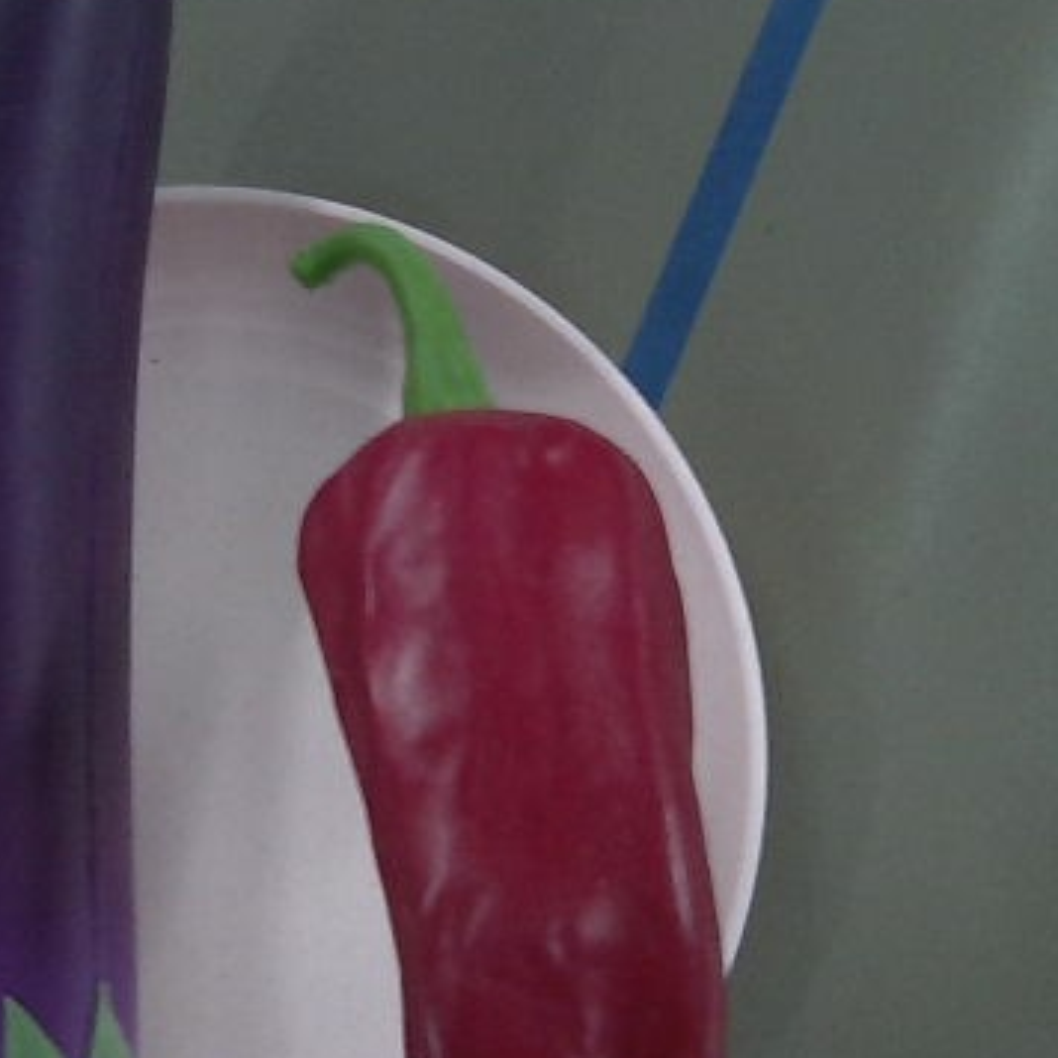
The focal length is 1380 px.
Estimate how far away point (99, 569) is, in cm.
21.4
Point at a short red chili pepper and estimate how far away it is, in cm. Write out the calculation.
Pixel: (488, 581)
Endpoints: (363, 787), (690, 722)
Apparent span = √((690 - 363)² + (787 - 722)²) = 333 px
Actual span ≈ 3.0 cm
Depth = focal length × actual span / apparent span = 1380 × 3.0 / 333 = 12.4 cm
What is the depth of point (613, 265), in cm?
27.9
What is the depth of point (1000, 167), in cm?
28.3
